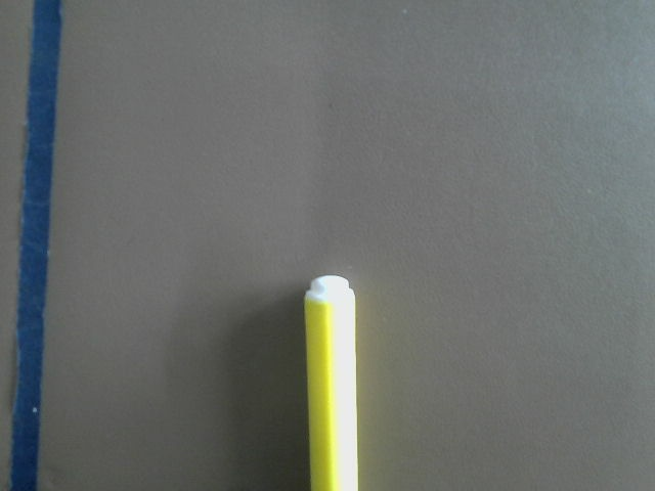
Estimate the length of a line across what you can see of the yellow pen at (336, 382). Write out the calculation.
Actual span ~ 1.5 cm
Edge pixels: (308, 383), (355, 382)
Apparent span = sqrt((355 - 308)**2 + (383 - 382)**2) = 47 px
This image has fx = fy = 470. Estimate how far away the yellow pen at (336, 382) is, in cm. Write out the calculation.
Distance = focal length * actual span / apparent span = 470 * 1.5 / 47 = 15.0 cm
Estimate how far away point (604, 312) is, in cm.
15.9
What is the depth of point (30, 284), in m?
0.163
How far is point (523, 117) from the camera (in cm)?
15.4
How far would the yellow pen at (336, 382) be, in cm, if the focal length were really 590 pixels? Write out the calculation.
Distance = focal length * actual span / apparent span = 590 * 1.5 / 47 = 18.8 cm
